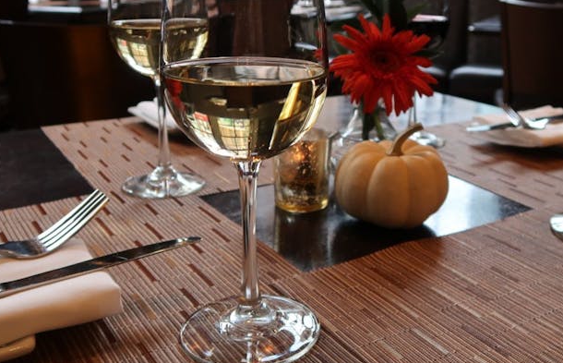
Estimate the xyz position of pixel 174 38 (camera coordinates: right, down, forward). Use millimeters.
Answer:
(-74, -101, 472)

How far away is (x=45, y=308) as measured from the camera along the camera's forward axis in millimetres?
509

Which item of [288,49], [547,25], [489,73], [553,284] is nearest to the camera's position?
[288,49]

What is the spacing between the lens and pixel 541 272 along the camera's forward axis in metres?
0.63

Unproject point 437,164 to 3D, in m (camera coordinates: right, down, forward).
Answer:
(0.18, -0.02, 0.74)

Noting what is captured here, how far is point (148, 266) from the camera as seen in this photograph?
662 millimetres

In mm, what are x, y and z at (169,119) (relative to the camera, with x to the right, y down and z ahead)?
(-187, -105, 1136)

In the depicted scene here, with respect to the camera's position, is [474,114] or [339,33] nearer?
[339,33]

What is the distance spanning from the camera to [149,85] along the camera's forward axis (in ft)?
5.42

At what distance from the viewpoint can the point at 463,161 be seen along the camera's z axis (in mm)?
989

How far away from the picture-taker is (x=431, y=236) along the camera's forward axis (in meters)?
0.72

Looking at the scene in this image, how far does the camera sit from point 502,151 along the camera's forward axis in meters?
1.04

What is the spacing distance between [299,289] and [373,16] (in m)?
0.46

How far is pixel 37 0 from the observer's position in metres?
4.47

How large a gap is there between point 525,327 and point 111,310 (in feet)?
1.09

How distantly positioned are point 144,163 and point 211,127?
0.53 meters

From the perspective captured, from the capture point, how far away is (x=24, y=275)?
0.58 metres

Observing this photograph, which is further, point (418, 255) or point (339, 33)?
point (339, 33)

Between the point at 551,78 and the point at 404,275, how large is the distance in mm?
1666

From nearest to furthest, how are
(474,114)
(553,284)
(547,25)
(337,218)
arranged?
(553,284), (337,218), (474,114), (547,25)

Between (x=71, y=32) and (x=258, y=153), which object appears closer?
(x=258, y=153)

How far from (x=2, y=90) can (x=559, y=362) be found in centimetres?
306

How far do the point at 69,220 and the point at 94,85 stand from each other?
890 millimetres
